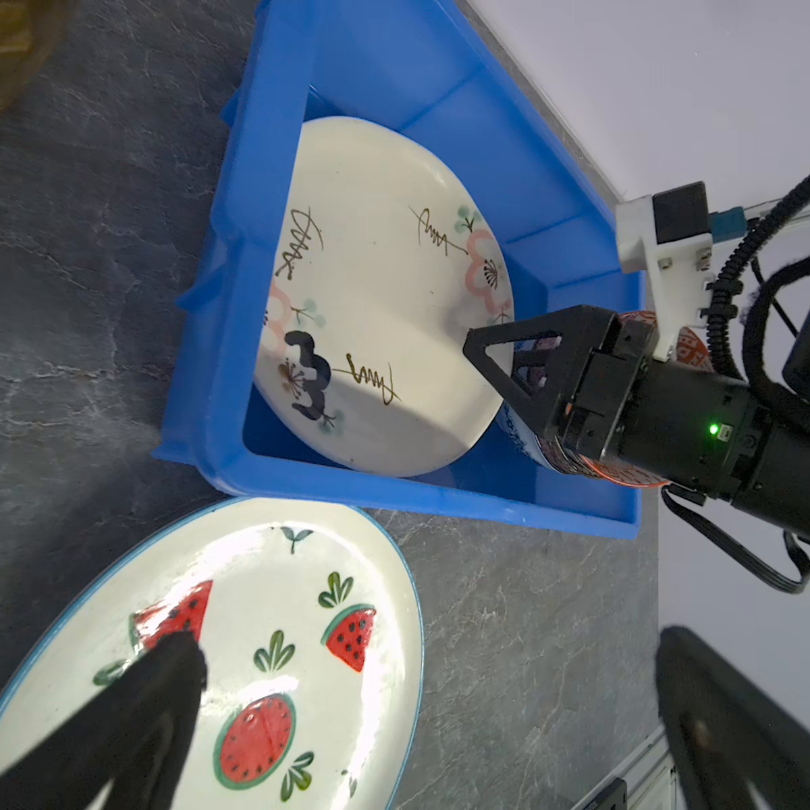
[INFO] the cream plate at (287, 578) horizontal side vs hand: left
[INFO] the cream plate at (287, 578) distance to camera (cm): 22.9
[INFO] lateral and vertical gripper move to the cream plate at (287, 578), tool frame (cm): 6.5 to the left; 9.1 down
